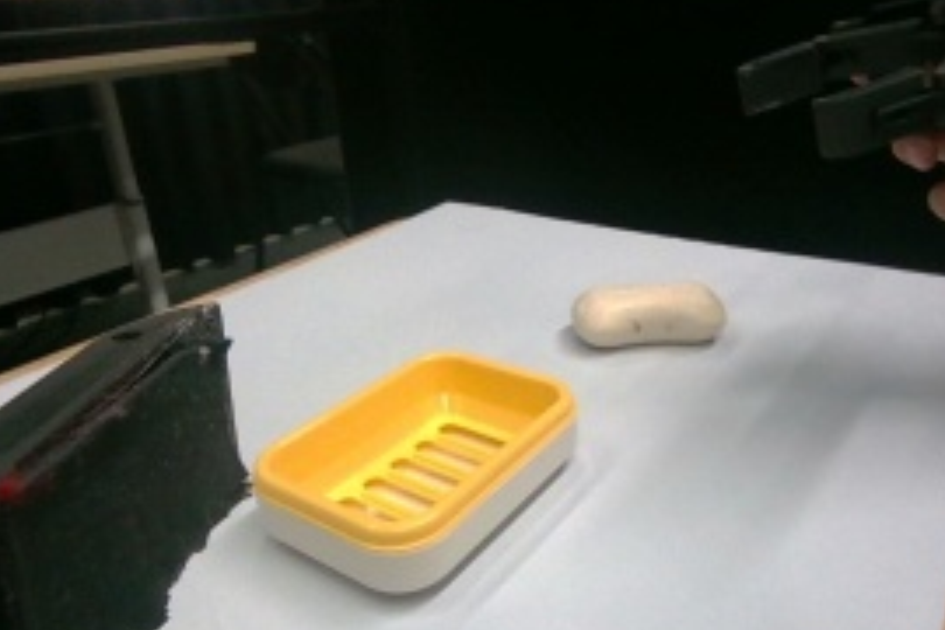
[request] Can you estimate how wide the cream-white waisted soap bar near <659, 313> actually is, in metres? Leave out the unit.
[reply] 0.034
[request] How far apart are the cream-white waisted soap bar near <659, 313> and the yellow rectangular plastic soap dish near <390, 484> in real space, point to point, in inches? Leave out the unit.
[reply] 7.9
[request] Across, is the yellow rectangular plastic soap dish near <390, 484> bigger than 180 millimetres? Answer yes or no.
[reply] No
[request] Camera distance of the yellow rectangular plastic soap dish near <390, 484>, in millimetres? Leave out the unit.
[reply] 338
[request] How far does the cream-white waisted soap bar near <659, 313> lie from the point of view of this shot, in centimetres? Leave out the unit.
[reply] 46.0
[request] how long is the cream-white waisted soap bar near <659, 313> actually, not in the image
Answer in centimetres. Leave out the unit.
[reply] 9.1
